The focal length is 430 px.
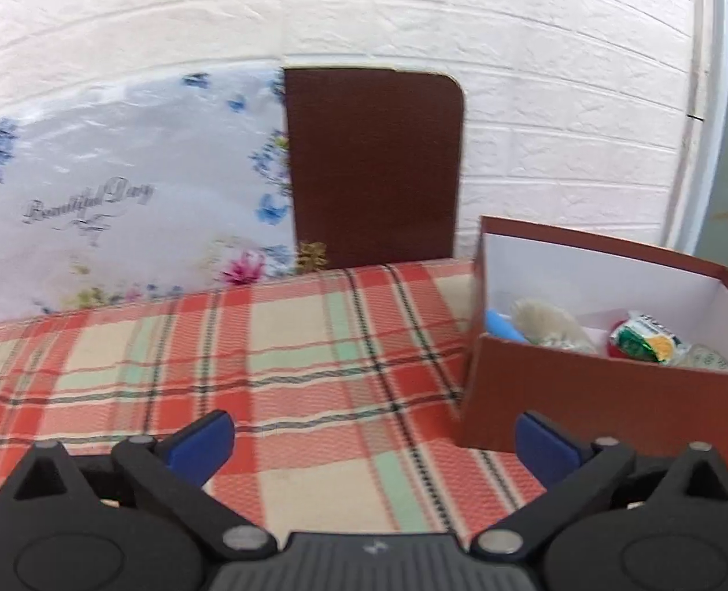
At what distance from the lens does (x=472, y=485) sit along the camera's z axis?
25.9 cm

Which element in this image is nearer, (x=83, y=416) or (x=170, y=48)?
(x=83, y=416)

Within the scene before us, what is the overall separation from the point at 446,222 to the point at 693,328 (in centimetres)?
31.9

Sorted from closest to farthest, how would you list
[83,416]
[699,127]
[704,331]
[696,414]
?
[696,414], [83,416], [704,331], [699,127]

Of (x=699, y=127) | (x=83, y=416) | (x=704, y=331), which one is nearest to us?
(x=83, y=416)

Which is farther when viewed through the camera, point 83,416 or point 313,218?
point 313,218

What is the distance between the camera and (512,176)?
0.540m

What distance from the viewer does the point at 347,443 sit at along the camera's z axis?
0.954ft

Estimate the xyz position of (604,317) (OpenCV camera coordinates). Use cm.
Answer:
(24.0, 2.0, 38.3)

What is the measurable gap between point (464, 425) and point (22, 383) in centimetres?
39.5

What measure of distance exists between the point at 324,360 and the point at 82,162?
32.9 centimetres

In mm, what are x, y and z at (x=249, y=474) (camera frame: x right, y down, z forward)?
(-77, 118, 264)

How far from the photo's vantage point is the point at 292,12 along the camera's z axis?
379 millimetres

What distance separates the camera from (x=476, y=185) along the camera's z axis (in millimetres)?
534

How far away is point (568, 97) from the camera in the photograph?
1.636 feet

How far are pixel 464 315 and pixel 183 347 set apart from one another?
0.887ft

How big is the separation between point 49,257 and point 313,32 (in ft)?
1.273

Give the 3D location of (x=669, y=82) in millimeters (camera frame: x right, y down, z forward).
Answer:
(501, -360, 515)

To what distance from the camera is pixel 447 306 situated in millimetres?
431

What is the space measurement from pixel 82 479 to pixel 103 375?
320 millimetres

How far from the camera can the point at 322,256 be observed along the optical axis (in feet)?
1.642

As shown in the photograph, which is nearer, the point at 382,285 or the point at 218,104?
the point at 218,104

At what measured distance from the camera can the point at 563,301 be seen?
385 mm
